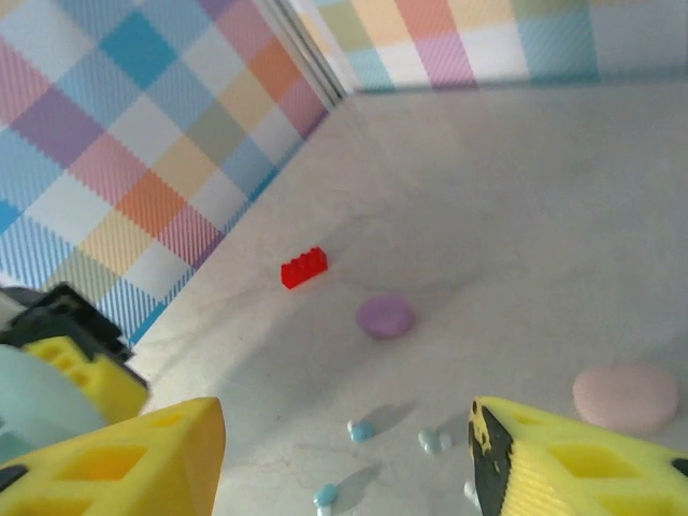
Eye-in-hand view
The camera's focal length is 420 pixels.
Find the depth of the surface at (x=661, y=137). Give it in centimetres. about 40.9 centimetres
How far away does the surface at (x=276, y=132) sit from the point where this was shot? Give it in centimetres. about 85.5 centimetres
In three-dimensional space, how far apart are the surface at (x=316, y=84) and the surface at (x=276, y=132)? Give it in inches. about 5.4 inches
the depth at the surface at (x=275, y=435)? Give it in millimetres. about 448 millimetres
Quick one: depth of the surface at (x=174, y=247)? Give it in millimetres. about 784 millimetres
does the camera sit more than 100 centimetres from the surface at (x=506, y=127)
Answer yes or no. no
